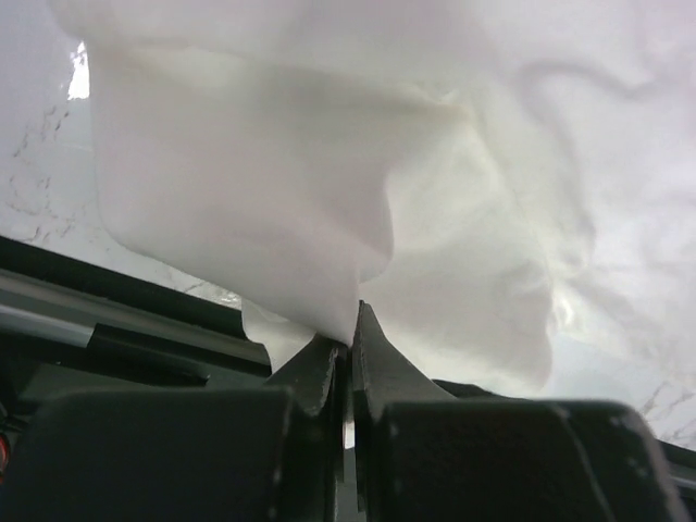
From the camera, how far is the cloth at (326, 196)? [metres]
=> 0.157 metres
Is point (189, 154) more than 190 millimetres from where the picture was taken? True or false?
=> false
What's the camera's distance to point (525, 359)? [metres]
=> 0.227 metres
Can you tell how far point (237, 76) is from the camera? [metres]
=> 0.130 metres
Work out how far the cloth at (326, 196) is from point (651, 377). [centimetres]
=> 27.8 centimetres
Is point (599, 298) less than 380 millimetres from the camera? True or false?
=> true
